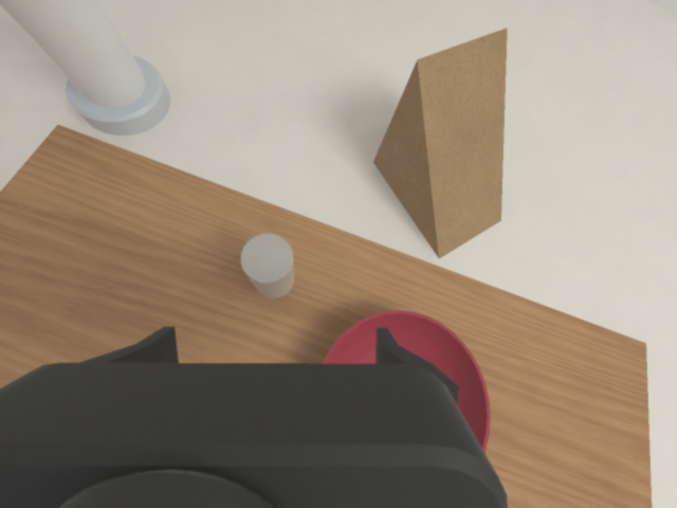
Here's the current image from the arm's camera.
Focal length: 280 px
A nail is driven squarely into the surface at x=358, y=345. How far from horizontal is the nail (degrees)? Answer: 48 degrees.
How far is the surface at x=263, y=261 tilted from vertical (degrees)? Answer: 90 degrees.
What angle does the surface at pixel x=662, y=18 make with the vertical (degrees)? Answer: 90 degrees.
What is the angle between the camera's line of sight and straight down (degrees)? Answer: 19 degrees.
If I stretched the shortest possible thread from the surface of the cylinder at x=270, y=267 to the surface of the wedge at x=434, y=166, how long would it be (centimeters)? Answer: 14.5 cm.
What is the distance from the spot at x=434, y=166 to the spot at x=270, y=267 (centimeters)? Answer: 17.2 cm.
